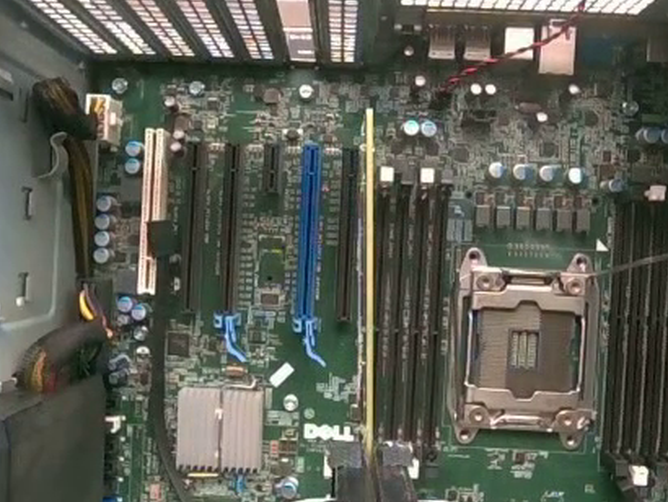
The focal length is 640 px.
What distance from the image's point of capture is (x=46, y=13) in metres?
0.270

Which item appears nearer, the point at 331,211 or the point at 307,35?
the point at 307,35

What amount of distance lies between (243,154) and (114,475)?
18.4 cm

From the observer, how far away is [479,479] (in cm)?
33.8

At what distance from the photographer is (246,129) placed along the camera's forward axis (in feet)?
1.113

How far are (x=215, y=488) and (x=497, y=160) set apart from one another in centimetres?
22.8

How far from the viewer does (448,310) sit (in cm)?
33.7

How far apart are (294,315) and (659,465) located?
0.651ft

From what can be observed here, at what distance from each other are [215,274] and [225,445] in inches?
3.50

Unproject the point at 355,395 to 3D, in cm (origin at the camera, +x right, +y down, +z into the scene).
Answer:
(1.1, 7.6, 33.9)

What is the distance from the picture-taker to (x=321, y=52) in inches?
12.42

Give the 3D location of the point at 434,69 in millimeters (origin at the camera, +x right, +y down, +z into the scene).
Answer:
(52, -94, 335)

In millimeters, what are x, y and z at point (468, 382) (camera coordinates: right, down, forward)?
(70, 68, 334)

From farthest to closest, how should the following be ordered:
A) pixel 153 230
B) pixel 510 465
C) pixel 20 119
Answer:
pixel 510 465, pixel 153 230, pixel 20 119

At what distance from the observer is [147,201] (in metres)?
0.325

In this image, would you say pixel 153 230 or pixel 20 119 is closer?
pixel 20 119

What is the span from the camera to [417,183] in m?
0.332

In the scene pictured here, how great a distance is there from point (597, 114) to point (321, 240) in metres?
0.158

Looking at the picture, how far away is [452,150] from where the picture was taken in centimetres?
33.7

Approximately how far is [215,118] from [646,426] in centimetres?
27.6

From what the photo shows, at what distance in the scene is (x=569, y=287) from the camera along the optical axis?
1.084 feet

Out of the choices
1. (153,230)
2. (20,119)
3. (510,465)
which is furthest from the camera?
(510,465)

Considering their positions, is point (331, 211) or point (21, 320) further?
point (331, 211)
